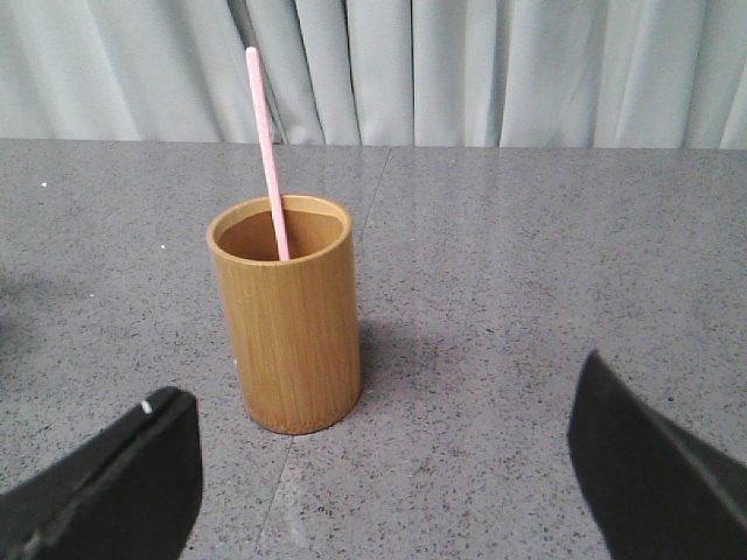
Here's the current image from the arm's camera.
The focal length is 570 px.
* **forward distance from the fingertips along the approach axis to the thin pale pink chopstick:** 23.8 centimetres.
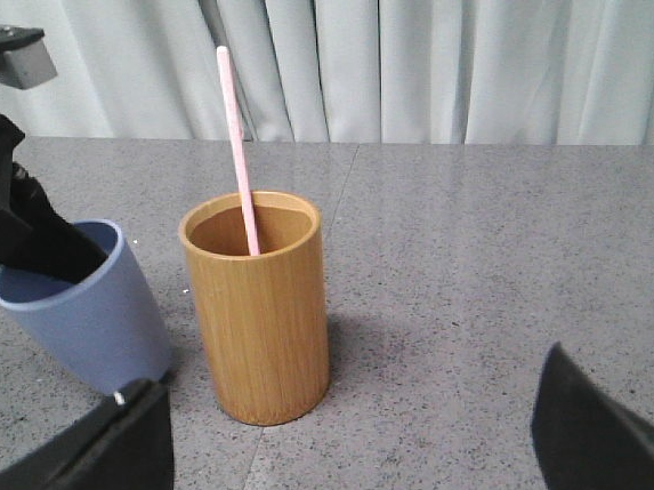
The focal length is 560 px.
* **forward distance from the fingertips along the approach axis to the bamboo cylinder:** 18.4 centimetres.
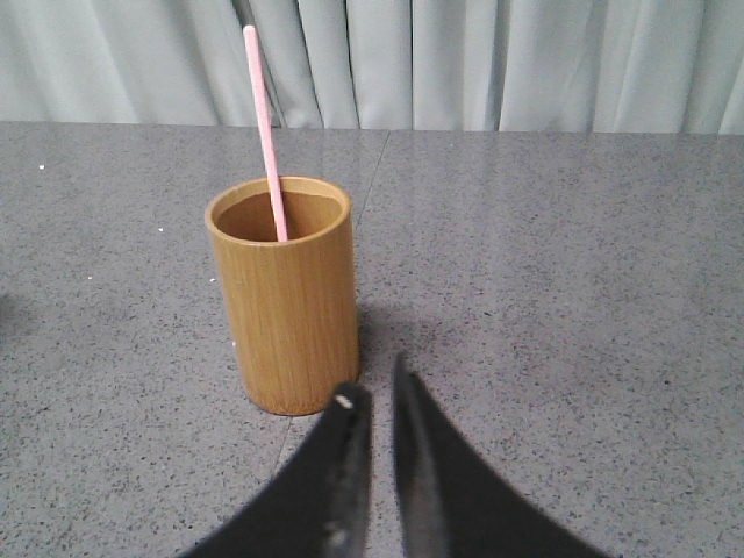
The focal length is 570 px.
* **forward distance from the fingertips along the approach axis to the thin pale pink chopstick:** 23.0 centimetres.
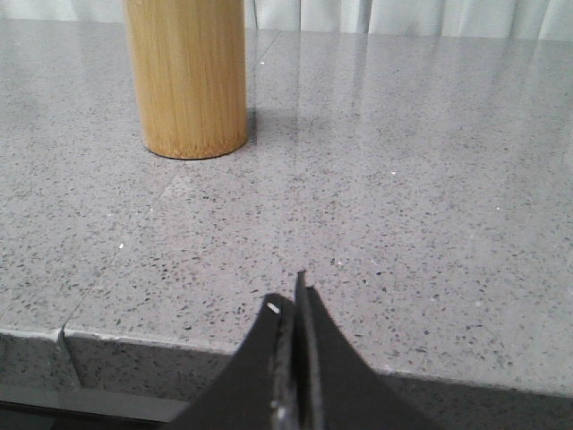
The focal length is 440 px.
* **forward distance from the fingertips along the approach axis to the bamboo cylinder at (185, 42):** 19.8 centimetres.
